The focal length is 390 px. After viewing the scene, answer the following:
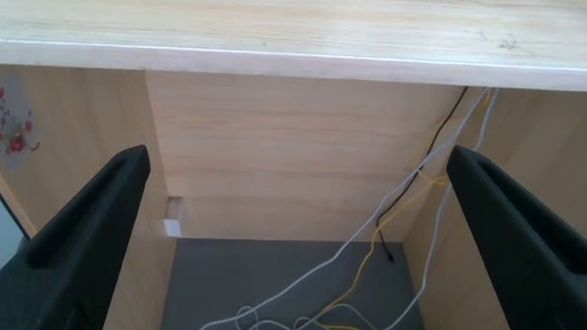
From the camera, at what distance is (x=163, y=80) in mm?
838

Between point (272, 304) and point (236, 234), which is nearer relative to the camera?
point (272, 304)

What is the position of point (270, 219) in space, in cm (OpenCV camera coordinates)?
(-7.4, 16.9, 120.2)

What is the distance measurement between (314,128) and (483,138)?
379 millimetres

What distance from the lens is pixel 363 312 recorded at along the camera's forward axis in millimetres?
1148

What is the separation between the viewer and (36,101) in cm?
42.4

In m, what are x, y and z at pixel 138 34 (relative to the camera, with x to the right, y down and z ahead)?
(-0.111, -0.093, 0.277)

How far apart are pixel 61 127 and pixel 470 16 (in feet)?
1.545

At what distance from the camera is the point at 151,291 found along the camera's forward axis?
0.939 m

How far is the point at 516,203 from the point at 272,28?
0.778ft

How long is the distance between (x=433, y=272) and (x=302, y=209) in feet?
1.320

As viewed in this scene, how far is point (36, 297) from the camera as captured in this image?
0.234 ft

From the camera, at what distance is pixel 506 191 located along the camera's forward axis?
115 millimetres

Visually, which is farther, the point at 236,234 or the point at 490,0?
the point at 236,234

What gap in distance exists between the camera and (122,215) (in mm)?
106

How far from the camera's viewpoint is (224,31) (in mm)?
292

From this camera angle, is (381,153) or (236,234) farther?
(236,234)

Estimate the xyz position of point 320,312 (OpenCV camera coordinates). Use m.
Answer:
(0.075, 0.428, 1.132)

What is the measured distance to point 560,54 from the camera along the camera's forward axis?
0.319 metres

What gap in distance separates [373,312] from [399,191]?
1.183 ft

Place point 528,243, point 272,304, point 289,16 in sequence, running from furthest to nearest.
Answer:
1. point 272,304
2. point 289,16
3. point 528,243

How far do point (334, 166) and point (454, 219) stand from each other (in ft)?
1.079

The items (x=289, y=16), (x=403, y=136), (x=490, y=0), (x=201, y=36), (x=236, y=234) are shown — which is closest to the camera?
(x=201, y=36)
